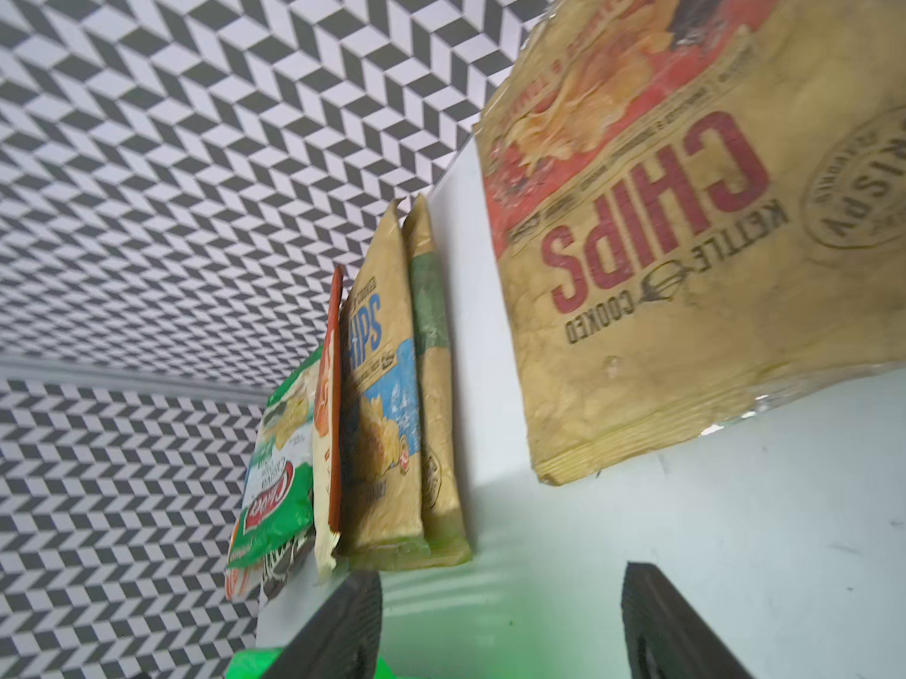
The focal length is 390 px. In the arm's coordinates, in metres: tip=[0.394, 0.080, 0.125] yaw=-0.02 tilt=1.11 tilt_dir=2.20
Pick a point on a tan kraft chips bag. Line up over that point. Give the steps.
Tan kraft chips bag: at (749, 147)
Going straight down, the gripper lands at: (690, 547)
Error right in the picture ≈ 0.052 m
Error up in the picture ≈ 0.147 m
Picture right, in the arm's axes = (cos(yaw), sin(yaw)) = (cos(-0.02), sin(-0.02)) = (1.000, -0.020)
Picture up, in the arm's axes = (-sin(yaw), cos(yaw)) = (0.020, 1.000)
Move = error right × picture right + error up × picture up = 0.052 × (1.000, -0.020) + 0.147 × (0.020, 1.000) = (0.055, 0.146) m
Goal = tip + move = (0.394, 0.080) + (0.055, 0.146) = (0.449, 0.226) m
Length of the move = √(0.055² + 0.146²) = 0.156 m
Already lined up (within 0.02 m)? 0.156 ≥ 0.02, so no
